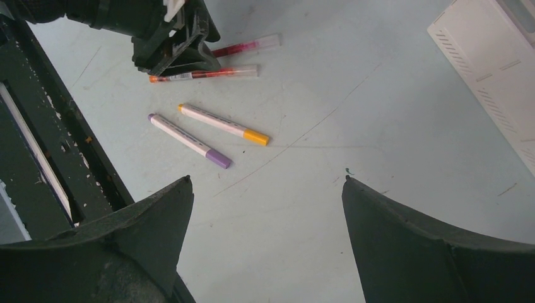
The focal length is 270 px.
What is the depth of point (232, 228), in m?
0.342
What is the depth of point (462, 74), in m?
0.314
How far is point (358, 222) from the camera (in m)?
0.121
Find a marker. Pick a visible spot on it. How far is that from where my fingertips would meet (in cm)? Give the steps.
Where the fingertips would meet: at (266, 182), depth ≈ 14.9 cm
Marker: at (211, 154), depth ≈ 33.8 cm
Forward = object depth - fingertip depth = 33.8 - 14.9 = 18.9 cm
Right of the fingertips ≈ -7.1 cm
Down from the fingertips ≈ -1.3 cm
Total distance = √(forward² + right² + down²) = √(18.9² + (-7.1)² + (-1.3)²) = 20.2 cm
